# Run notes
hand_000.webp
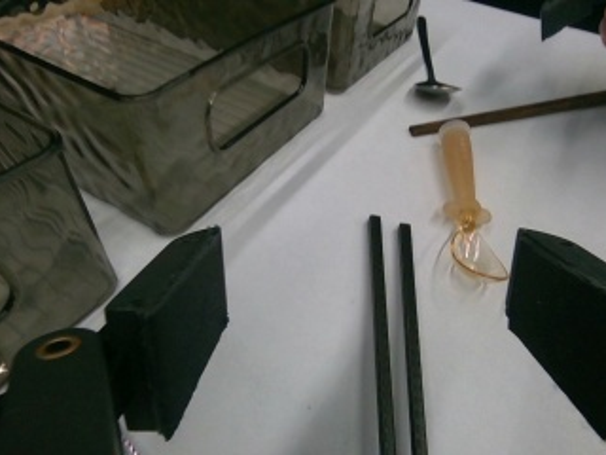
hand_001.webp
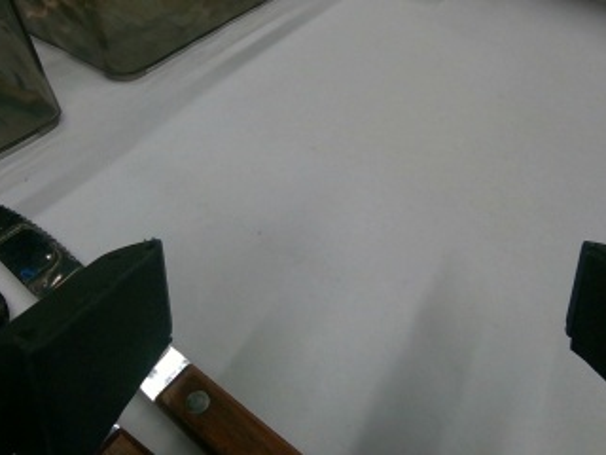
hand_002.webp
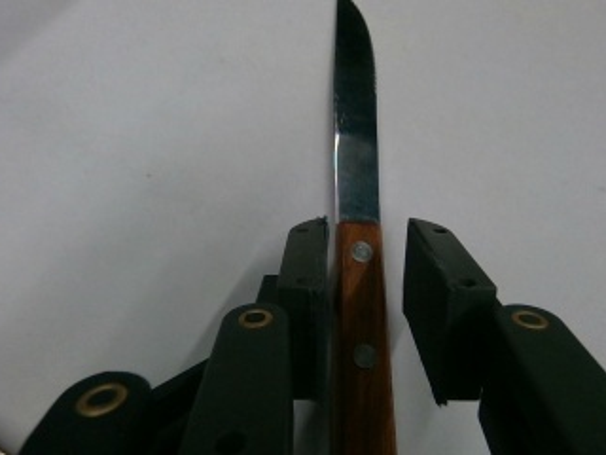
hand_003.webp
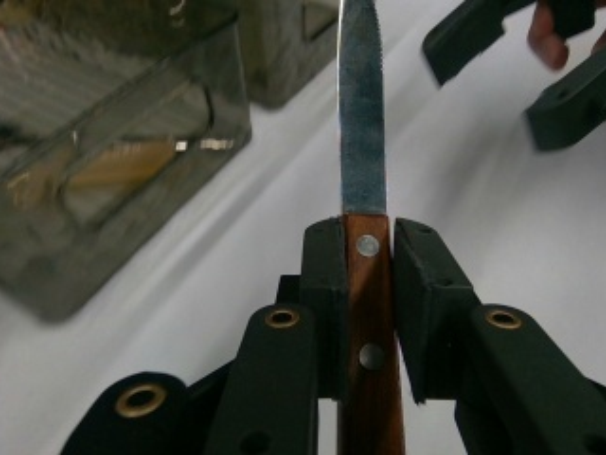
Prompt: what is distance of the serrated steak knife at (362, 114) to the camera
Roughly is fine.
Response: 102 millimeters.

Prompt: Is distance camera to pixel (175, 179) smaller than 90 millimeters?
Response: No.

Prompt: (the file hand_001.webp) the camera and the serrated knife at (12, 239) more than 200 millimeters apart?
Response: No.

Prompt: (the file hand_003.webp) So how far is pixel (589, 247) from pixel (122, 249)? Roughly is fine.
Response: 236 millimeters.

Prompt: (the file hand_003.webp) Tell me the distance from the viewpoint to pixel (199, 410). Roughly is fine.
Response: 63 millimeters.

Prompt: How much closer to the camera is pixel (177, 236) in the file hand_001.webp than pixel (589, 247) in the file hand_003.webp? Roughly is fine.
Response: 57 millimeters.

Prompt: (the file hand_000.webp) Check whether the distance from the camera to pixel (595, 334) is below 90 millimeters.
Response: Yes.

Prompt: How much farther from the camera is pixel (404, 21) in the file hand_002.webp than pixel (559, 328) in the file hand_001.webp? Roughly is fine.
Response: 23 millimeters.

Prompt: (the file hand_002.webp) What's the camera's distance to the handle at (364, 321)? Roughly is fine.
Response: 89 millimeters.

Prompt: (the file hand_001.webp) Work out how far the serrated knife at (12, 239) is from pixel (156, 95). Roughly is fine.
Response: 88 millimeters.

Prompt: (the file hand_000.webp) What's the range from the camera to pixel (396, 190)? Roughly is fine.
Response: 241 millimeters.

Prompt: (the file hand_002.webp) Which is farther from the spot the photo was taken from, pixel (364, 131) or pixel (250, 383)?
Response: Pixel (364, 131).

